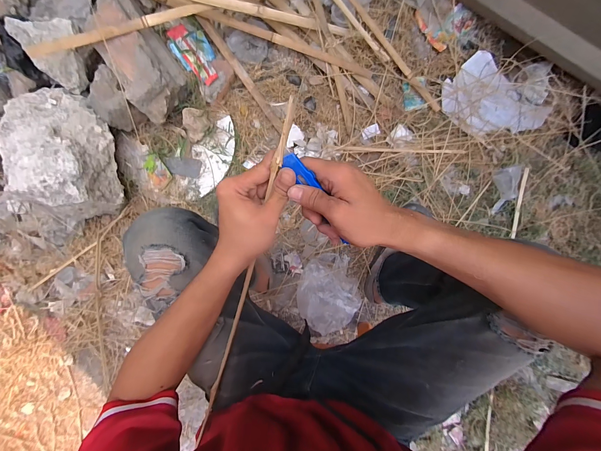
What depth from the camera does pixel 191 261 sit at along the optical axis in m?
0.363

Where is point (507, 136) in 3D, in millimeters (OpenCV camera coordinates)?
(585, -253, 753)

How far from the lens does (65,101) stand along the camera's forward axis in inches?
28.92

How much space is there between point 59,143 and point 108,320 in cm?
53.9

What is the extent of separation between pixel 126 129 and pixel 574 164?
1.301m

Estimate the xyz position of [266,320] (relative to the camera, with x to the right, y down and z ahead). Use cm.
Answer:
(-6.3, 17.6, 49.6)

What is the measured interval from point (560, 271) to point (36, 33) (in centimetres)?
116.6

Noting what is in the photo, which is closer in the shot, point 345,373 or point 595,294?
point 595,294

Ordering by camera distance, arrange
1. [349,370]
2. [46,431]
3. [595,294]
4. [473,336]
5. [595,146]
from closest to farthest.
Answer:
[595,294] < [473,336] < [349,370] < [595,146] < [46,431]

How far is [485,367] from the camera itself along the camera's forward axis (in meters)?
0.343

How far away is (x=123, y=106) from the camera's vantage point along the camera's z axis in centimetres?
72.2

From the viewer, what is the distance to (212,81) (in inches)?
30.76

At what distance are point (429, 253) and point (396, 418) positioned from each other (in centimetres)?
33.3

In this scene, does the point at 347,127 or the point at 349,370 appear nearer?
the point at 349,370

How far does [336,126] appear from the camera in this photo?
0.821m

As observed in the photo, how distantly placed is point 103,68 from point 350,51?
0.693 metres

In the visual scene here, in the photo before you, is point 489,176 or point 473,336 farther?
point 489,176

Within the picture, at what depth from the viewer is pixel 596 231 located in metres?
0.741

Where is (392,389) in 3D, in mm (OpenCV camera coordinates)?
(147, 263, 427)

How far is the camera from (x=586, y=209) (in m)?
0.750

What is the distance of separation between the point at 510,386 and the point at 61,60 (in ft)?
5.007

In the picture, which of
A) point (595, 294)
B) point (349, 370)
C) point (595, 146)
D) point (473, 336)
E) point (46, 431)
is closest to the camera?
point (595, 294)

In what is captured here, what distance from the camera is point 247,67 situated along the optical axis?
81.8 centimetres
